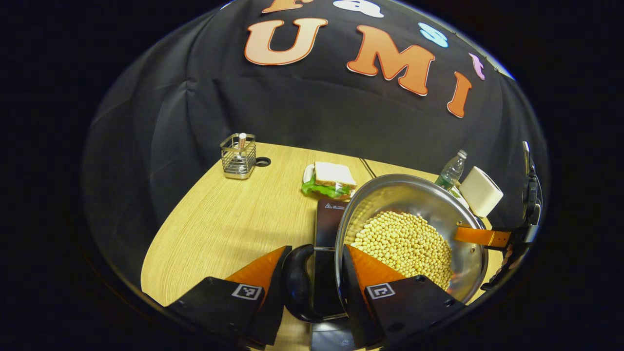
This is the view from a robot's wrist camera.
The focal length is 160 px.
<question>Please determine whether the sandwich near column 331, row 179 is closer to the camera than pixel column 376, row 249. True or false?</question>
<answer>False.</answer>
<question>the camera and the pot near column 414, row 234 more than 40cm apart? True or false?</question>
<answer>False.</answer>
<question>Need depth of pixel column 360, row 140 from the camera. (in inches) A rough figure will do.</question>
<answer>Approximately 24in.</answer>
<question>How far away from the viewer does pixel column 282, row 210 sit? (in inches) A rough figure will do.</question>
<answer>Estimated at 13in.</answer>
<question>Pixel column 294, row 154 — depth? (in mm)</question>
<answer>559mm.</answer>
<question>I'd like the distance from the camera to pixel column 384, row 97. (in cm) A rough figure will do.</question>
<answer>Depth: 48cm.</answer>
